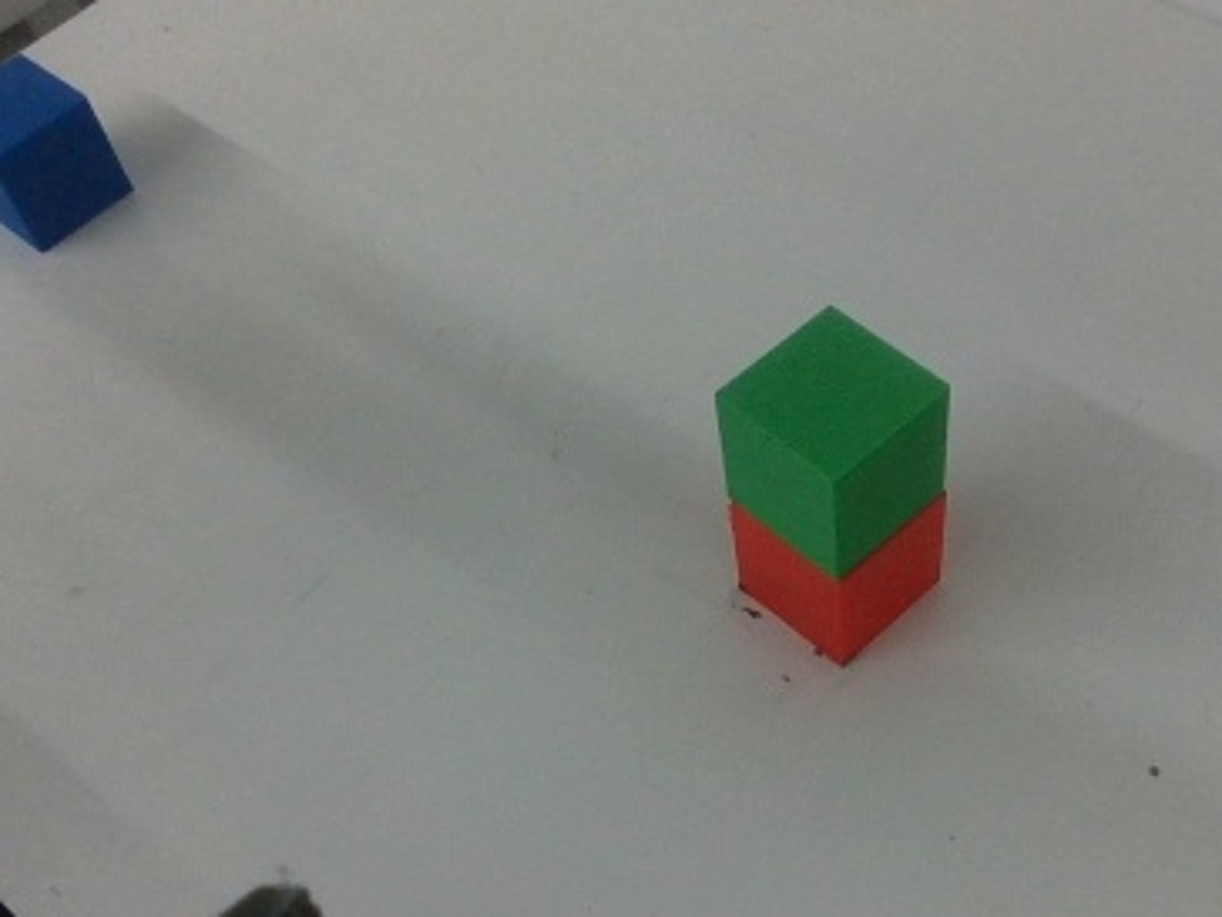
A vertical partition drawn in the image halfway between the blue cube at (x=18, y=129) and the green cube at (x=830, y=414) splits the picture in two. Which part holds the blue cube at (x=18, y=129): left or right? left
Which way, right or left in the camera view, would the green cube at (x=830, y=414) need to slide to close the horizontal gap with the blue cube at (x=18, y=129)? left
